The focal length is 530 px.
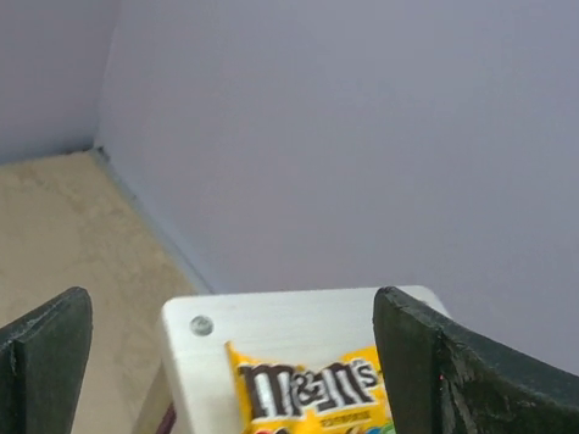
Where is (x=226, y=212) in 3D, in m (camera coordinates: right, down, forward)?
(-0.088, -0.005, 0.724)

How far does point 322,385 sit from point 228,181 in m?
0.48

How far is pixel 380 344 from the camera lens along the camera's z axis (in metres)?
0.14

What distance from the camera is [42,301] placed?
2.095 feet

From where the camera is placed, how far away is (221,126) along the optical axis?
698 millimetres

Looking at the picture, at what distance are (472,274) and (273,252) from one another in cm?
25.5

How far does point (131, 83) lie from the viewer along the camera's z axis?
0.82m

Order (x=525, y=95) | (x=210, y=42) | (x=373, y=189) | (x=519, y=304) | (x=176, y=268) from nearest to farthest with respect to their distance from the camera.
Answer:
(x=525, y=95) < (x=519, y=304) < (x=373, y=189) < (x=210, y=42) < (x=176, y=268)

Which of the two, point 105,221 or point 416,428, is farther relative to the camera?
point 105,221

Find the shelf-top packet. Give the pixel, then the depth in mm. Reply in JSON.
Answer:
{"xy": [310, 417], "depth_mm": 240}

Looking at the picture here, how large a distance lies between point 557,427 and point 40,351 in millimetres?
92

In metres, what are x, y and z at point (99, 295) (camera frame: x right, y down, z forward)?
(-0.253, 0.104, 0.679)

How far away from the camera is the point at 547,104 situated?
446 mm

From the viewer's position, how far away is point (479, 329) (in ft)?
1.69

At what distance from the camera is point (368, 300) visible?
34.3cm

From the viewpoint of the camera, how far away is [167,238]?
80.7 centimetres

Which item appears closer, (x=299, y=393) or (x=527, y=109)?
(x=299, y=393)

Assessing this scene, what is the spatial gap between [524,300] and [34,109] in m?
0.73
